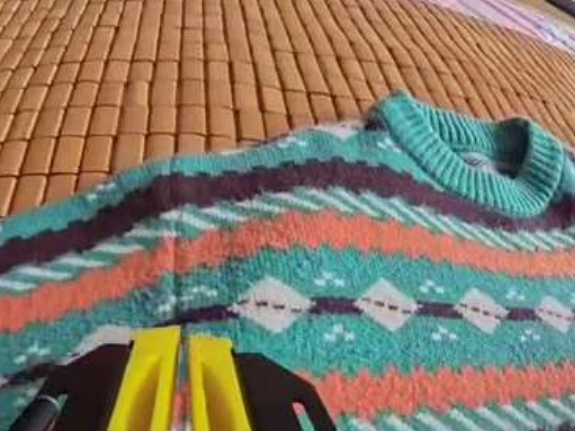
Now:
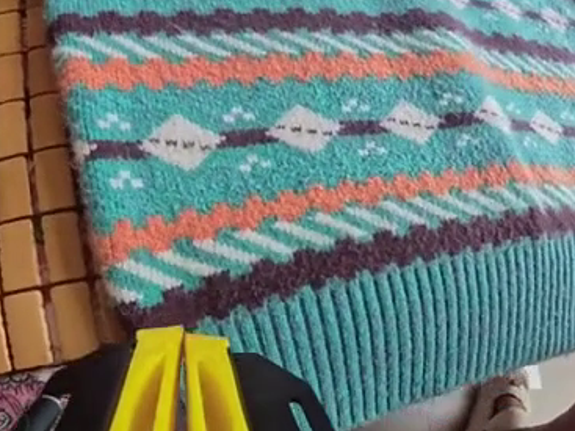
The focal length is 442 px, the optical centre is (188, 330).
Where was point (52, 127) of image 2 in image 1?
out of view
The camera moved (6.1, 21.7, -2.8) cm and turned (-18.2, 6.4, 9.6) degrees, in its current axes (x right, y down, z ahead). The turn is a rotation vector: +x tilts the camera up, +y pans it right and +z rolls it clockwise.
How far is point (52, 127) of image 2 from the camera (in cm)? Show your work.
Match in image 1: out of view, so can't triangulate
Estimated depth ≈ 24.1 cm
